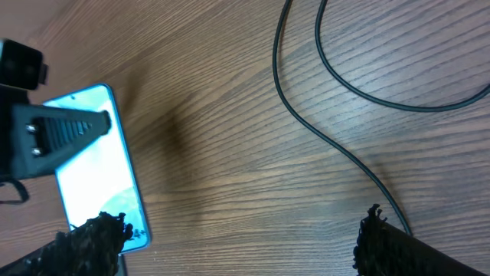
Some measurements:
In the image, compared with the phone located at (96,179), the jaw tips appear lower.
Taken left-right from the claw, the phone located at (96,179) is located 13.9 cm to the left.
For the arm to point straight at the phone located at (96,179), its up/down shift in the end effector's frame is 6.1 cm down.
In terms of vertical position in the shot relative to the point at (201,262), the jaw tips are further up.
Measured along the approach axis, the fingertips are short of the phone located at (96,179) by 12.2 cm.
